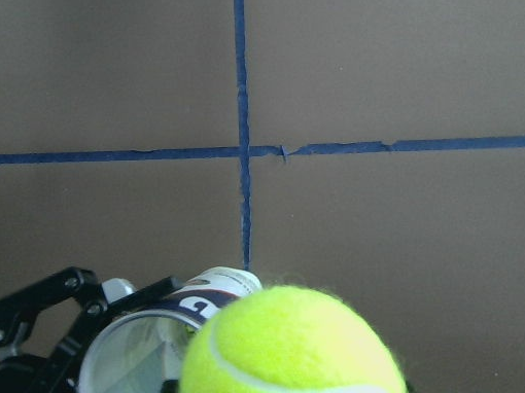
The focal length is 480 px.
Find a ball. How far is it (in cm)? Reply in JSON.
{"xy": [290, 342], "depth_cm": 14.0}
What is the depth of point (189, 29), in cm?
46.6
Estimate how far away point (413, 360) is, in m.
0.41
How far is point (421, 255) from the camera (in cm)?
41.4
